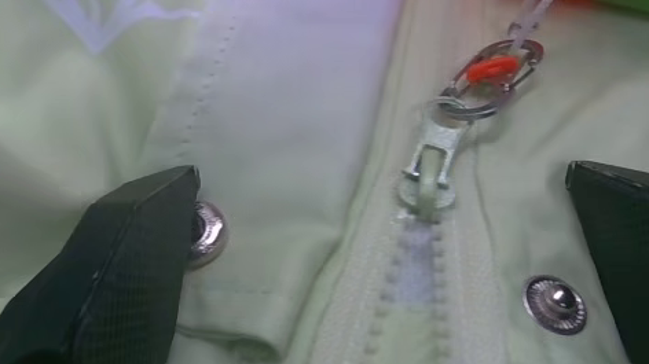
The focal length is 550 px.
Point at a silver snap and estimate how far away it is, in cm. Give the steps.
Pixel: (553, 301)
Edge pixels: (524, 290), (586, 320)
Size in pixels = sqrt((586 - 524)**2 + (320 - 290)**2) = 69 px
Actual size ~ 1.1 cm
Distance = focal length * actual size / size in pixels = 550 * 1.1 / 69 = 8.8 cm
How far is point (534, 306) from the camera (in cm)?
8.8
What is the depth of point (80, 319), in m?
0.059
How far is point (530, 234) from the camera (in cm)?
9.6
